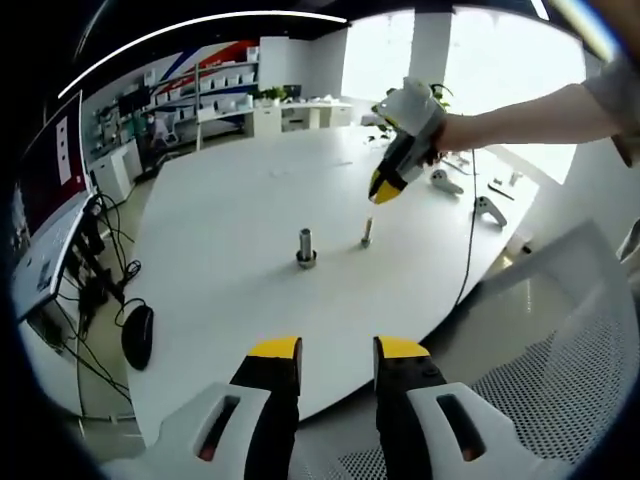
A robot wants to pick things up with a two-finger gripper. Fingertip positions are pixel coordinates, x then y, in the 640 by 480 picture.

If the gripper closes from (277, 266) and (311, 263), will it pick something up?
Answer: No

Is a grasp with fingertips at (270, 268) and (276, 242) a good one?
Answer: No

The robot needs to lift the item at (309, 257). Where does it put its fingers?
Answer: [[295, 248], [315, 247]]

